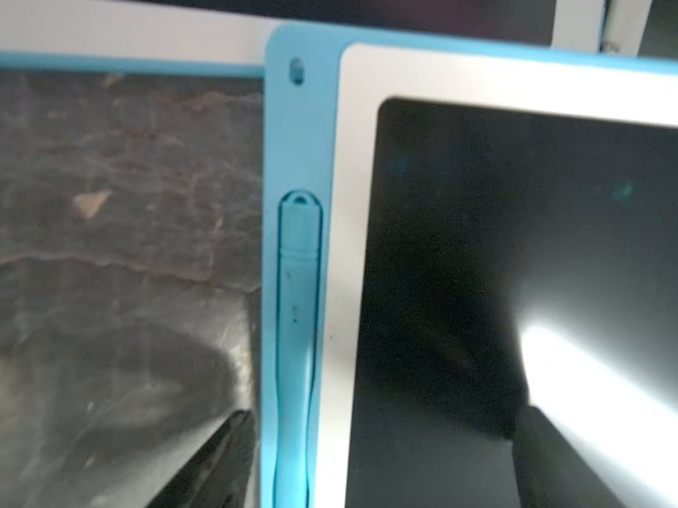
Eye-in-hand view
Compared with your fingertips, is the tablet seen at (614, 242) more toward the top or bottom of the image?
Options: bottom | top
top
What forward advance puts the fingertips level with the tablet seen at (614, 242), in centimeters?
1.2 centimeters
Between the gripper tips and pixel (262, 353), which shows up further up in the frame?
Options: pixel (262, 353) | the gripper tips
pixel (262, 353)
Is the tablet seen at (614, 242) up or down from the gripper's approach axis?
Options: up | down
up
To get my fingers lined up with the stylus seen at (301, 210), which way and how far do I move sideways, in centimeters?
left: 1.8 centimeters
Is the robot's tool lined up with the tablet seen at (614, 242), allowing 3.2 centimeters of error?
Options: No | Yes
No
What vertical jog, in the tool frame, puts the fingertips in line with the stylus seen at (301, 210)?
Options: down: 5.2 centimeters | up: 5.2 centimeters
up: 5.2 centimeters
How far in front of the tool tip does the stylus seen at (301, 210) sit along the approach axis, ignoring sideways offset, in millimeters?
14 millimeters
